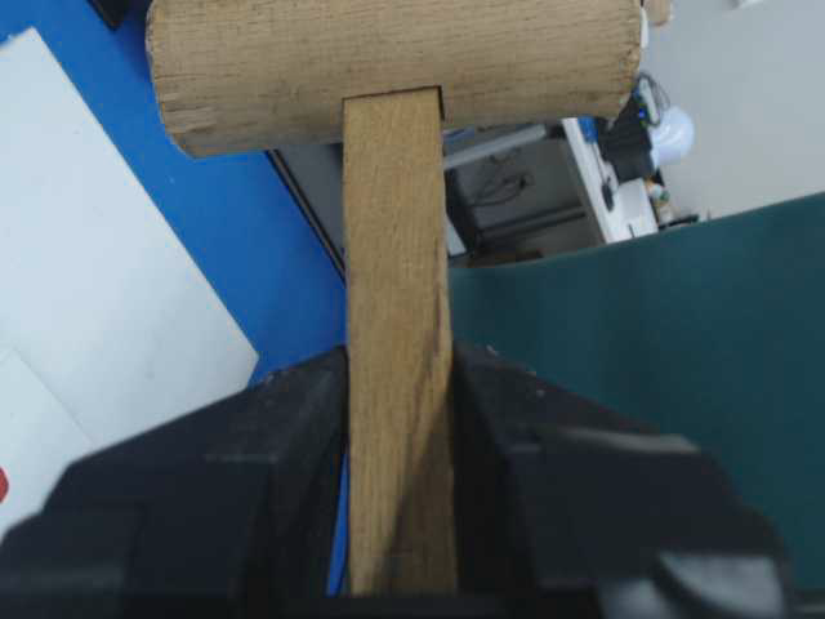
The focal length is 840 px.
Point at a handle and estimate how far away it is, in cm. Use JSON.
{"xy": [397, 324], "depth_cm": 13.7}
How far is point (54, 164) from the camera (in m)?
0.394
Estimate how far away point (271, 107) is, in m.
0.152
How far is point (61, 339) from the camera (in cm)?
36.9
